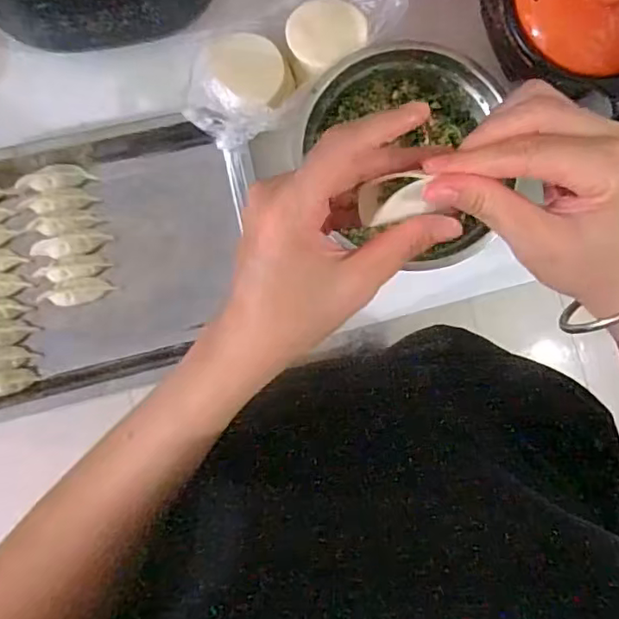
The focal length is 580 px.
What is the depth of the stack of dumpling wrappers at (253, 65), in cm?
58.4
